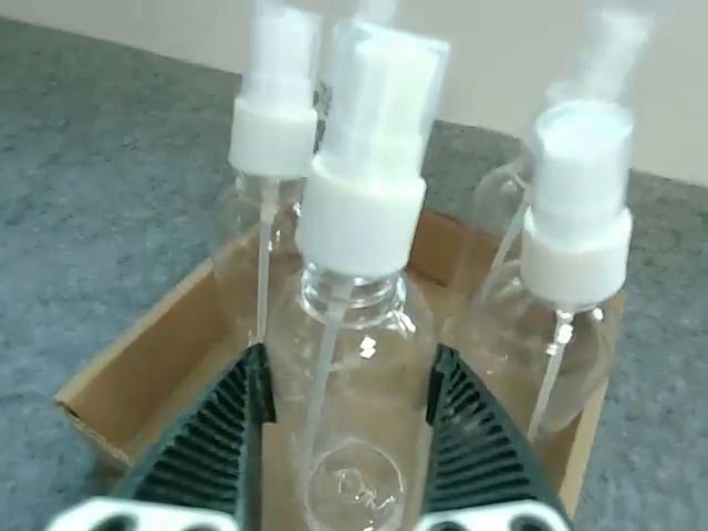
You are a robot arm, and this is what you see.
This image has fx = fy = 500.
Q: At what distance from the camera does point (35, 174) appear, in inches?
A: 11.7
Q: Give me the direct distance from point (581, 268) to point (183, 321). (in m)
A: 0.148
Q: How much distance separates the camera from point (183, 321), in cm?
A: 19.5
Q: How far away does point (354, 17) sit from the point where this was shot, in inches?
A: 13.3
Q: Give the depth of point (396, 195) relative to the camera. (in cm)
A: 8.4
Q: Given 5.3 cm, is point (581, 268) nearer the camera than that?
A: No.
